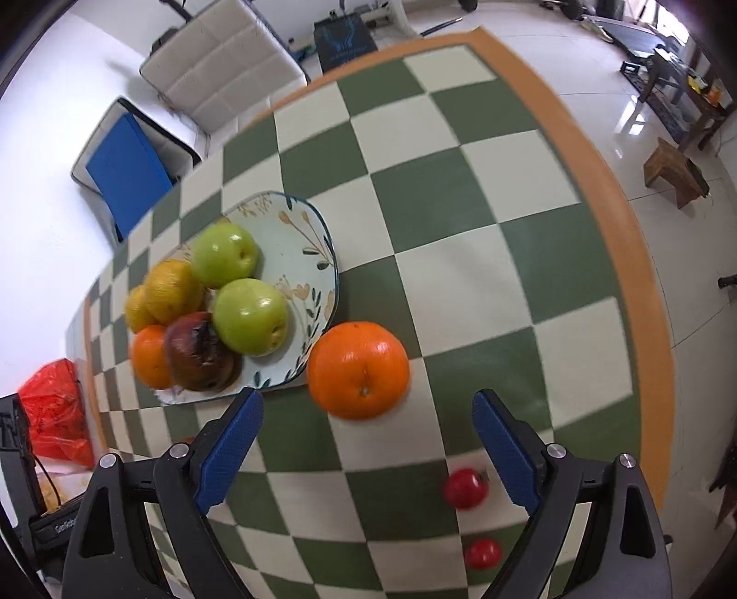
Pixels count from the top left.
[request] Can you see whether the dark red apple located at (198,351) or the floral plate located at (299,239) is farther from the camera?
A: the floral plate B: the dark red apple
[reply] A
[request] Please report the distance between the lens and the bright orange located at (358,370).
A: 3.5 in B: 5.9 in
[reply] B
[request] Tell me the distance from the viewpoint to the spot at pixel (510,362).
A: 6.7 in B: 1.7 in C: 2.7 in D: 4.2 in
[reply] A
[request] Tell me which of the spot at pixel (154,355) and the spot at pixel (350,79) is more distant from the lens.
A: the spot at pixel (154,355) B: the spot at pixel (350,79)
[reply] B
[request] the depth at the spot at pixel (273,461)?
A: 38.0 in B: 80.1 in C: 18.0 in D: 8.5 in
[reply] D
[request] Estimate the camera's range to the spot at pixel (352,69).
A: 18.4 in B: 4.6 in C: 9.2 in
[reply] C
